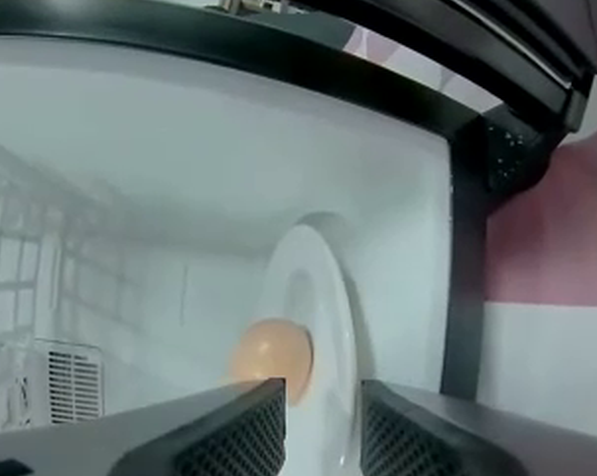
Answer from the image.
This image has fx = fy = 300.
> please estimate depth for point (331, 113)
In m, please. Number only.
0.089
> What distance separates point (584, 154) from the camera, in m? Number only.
0.085
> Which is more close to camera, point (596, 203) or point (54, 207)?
point (596, 203)
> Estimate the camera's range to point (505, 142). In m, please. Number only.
0.094
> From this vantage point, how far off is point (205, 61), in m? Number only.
0.078
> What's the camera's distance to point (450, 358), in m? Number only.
0.097
